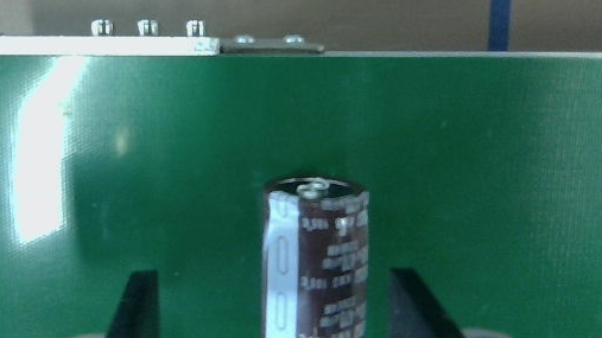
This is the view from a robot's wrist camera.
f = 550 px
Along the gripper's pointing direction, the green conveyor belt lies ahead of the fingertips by 1.0 centimeters.
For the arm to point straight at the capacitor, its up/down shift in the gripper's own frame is 0.8 centimeters up.
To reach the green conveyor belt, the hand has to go left.
